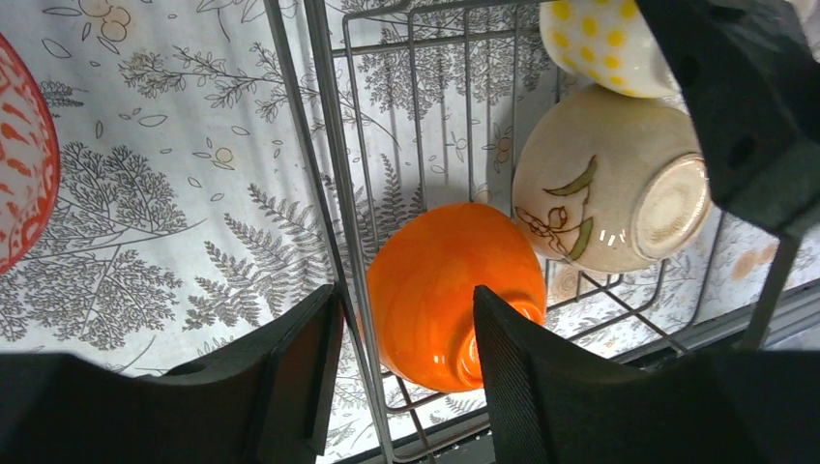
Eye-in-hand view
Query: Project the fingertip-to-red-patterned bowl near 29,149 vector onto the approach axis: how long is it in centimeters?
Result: The red-patterned bowl near 29,149 is 3.9 cm ahead.
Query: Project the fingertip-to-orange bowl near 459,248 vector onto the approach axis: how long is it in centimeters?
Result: The orange bowl near 459,248 is 3.4 cm ahead.
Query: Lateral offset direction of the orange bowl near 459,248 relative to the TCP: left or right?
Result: My answer: right.
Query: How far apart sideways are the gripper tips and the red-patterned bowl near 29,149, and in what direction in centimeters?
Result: It's 13.8 cm to the left.
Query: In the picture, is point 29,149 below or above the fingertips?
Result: Point 29,149 appears above the fingertips in the picture.
